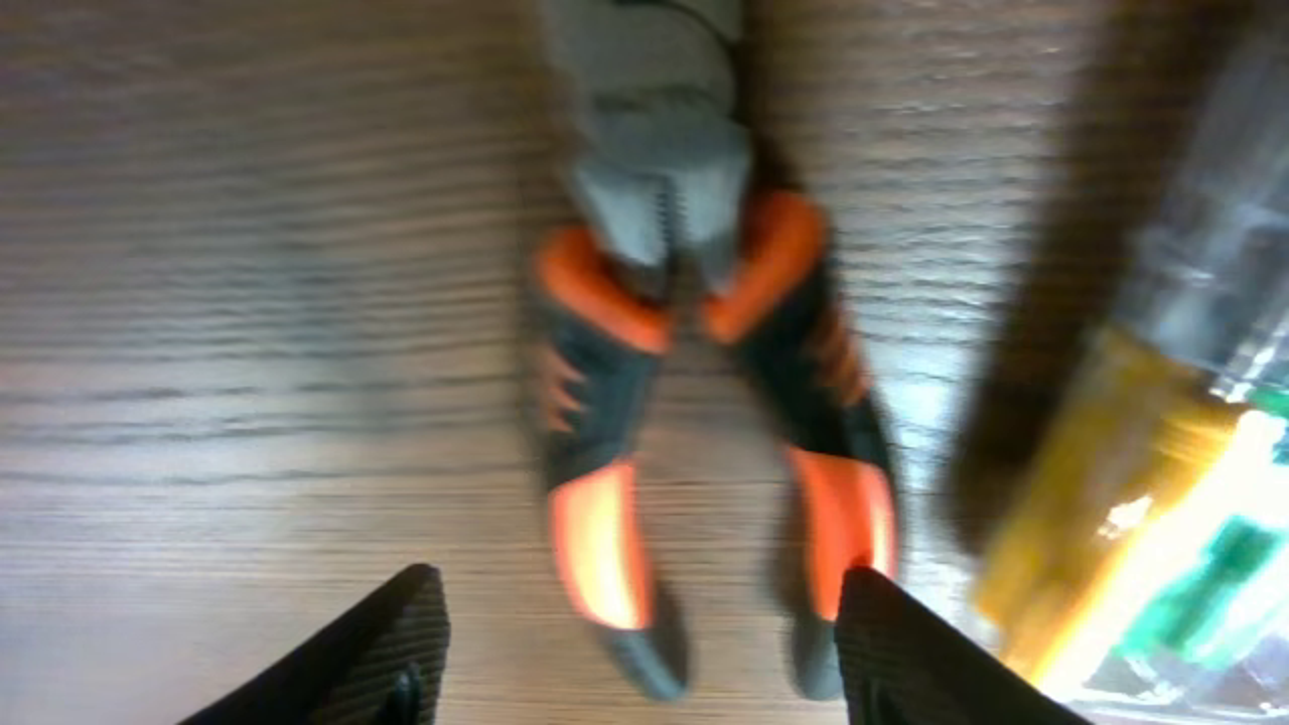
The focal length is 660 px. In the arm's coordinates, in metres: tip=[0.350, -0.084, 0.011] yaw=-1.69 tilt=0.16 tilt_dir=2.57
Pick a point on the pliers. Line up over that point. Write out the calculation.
Pliers: pixel (659, 170)
Where the gripper would land: (641, 558)
Error right in the picture: about 0.002 m
Error up in the picture: about 0.061 m
Picture right, in the arm's axes = (cos(yaw), sin(yaw)) = (cos(-1.69), sin(-1.69)) = (-0.119, -0.993)
Picture up, in the arm's axes = (-sin(yaw), cos(yaw)) = (0.993, -0.119)
Move = error right * picture right + error up * picture up = 0.002 * (-0.119, -0.993) + 0.061 * (0.993, -0.119) = (0.060, -0.009) m
Goal = tip + move = (0.350, -0.084) + (0.060, -0.009) = (0.410, -0.093) m
Length of the move = sqrt(0.060^2 + (-0.009)^2) = 0.061 m
Lined up already (within 0.02 m)? 0.061 >= 0.02, so no
